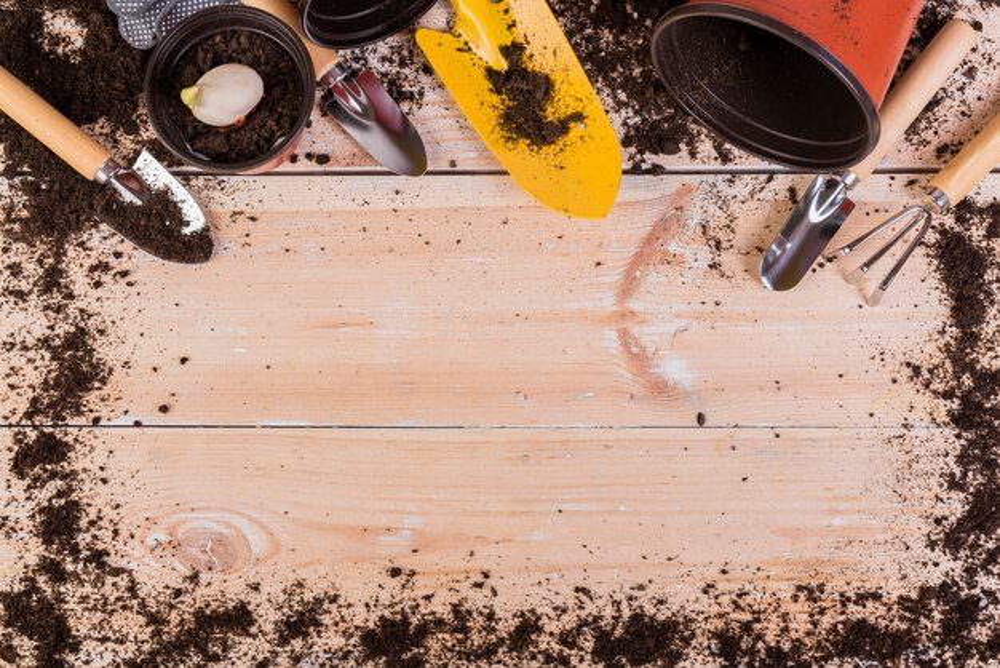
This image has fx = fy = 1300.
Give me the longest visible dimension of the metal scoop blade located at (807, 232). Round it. Estimated 8 centimetres.
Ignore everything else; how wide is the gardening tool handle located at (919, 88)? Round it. 2 centimetres
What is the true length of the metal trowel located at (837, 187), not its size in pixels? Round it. 20 centimetres, roughly.
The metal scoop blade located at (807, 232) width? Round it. It measures about 3 centimetres.
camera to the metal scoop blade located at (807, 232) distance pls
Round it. 80 centimetres, roughly.
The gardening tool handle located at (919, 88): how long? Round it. Estimated 11 centimetres.
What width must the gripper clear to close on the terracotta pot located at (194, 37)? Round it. About 10 centimetres.
